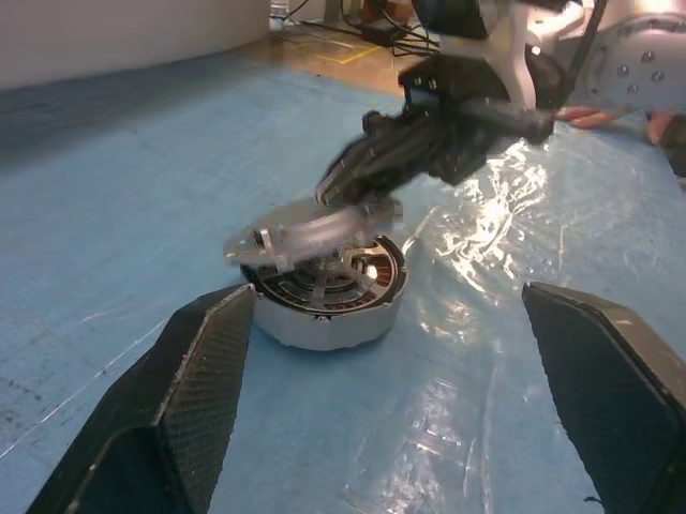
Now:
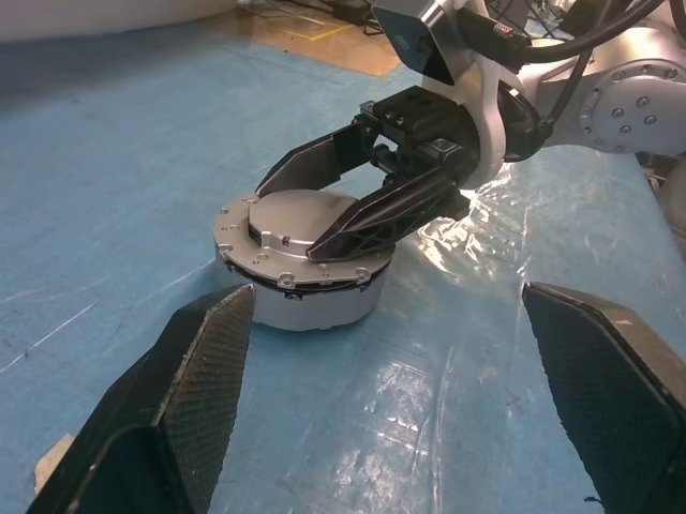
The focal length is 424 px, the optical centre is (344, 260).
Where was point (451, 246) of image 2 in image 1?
[489, 266]
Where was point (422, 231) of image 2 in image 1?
[460, 251]
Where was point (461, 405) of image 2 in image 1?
[507, 423]
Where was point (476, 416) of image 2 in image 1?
[523, 434]
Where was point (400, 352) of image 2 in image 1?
[444, 371]
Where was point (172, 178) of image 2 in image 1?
[220, 203]
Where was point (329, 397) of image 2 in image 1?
[380, 414]
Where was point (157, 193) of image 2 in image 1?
[207, 217]
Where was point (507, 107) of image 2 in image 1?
moved
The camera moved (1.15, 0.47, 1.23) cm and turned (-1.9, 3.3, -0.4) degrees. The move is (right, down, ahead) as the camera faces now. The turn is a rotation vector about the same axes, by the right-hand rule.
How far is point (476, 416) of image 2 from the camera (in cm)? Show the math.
Same point in image 1: (523, 434)
Lens distortion: small
Without the rotation = (523, 434) rotated by (1.9, -3.3, 0.4) degrees = (492, 415)
Disparity in x = 492 - 476 = 16 px
Pixels from centre = 492 - 344 = 148 px
Depth = (focal length · move right - pixels from centre · move ahead) / disparity = (424 · 1.15 - 148 · 1.23) / 16 = (487.6 - 182.04) / 16 = 305.56 / 16 = 19.1 cm
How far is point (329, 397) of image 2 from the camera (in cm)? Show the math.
Same point in image 1: (380, 414)
Lens distortion: small
Without the rotation = (380, 414) rotated by (1.9, -3.3, 0.4) degrees = (354, 398)
Disparity in x = 354 - 329 = 25 px
Pixels from centre = 354 - 344 = 10 px
Depth = (focal length · move right - pixels from centre · move ahead) / disparity = (424 · 1.15 - 10 · 1.23) / 25 = (487.6 - 12.3) / 25 = 475.3 / 25 = 19.0 cm
